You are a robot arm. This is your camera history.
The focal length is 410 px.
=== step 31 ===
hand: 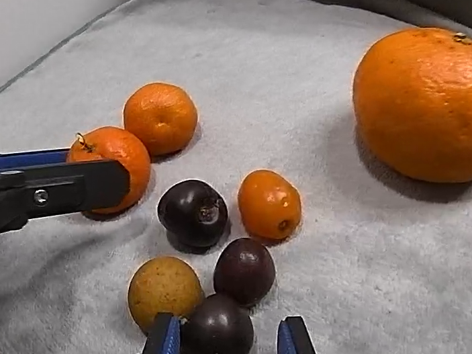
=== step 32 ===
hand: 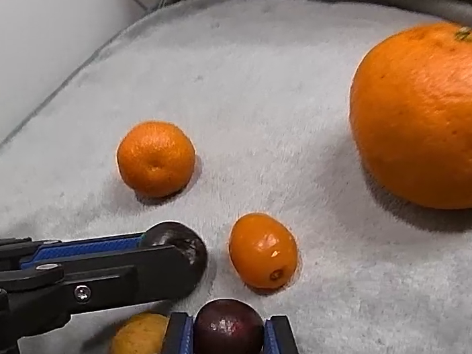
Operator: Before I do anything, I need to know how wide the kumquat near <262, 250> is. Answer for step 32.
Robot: 0.024m.
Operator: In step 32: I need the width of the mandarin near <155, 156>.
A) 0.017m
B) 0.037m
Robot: B
